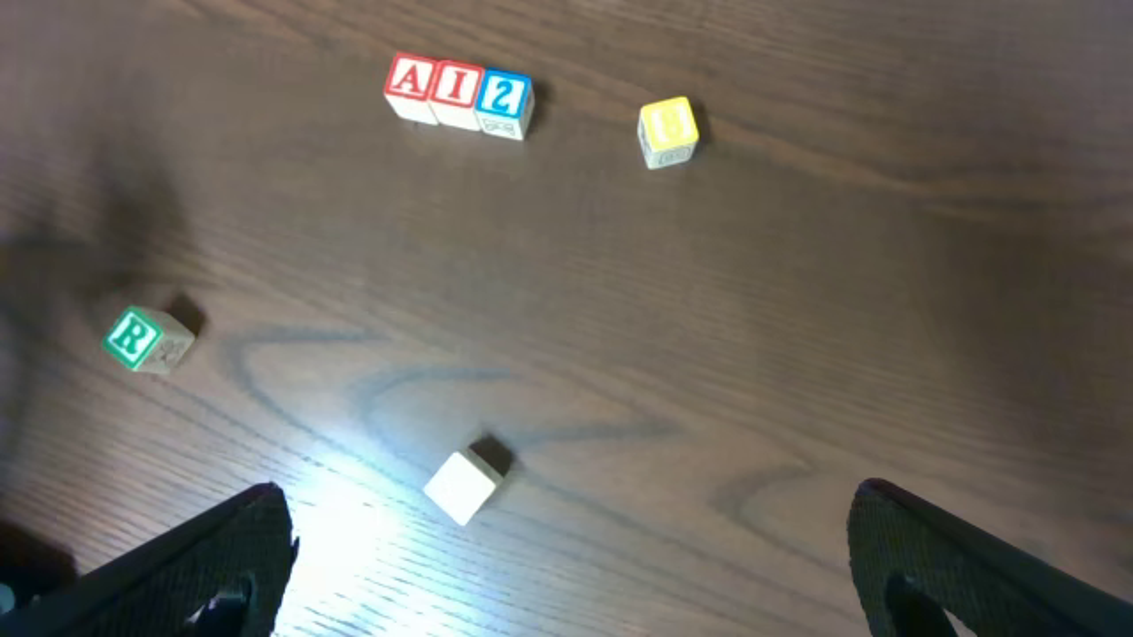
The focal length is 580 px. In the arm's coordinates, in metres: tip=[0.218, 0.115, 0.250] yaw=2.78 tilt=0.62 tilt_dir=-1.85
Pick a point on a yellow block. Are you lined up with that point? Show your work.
Yellow block: at (666, 115)
Spot straight below the gripper: (587, 451)
Gap right in the image ≈ 0.050 m
Gap up in the image ≈ 0.203 m
Image right, in the arm's axes = (cos(yaw), sin(yaw)) = (cos(2.78), sin(2.78)) = (-0.935, 0.354)
Image up, in the arm's axes = (-sin(yaw), cos(yaw)) = (-0.354, -0.935)
Move = gap right × image right + gap up × image up = 0.050 × (-0.935, 0.354) + 0.203 × (-0.354, -0.935) = (-0.119, -0.172) m
New position = tip + move = (0.218, 0.115) + (-0.119, -0.172) = (0.099, -0.057) m
Distance to move = √((-0.119)² + (-0.172)²) = 0.209 m
Lined up (within 0.02 m)? 0.209 ≥ 0.02, so no
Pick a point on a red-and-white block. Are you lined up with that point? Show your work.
Red-and-white block: at (411, 80)
Spot straight below the gripper: (587, 451)
Gap right in the image ≈ -0.111 m
Gap up in the image ≈ 0.231 m
Image right, in the arm's axes = (cos(yaw), sin(yaw)) = (cos(2.78), sin(2.78)) = (-0.935, 0.354)
Image up, in the arm's axes = (-sin(yaw), cos(yaw)) = (-0.354, -0.935)
Move = gap right × image right + gap up × image up = -0.111 × (-0.935, 0.354) + 0.231 × (-0.354, -0.935) = (0.022, -0.255) m
New position = tip + move = (0.218, 0.115) + (0.022, -0.255) = (0.240, -0.140) m
Distance to move = √(0.022² + (-0.255)²) = 0.256 m
Lined up (within 0.02 m)? 0.256 ≥ 0.02, so no
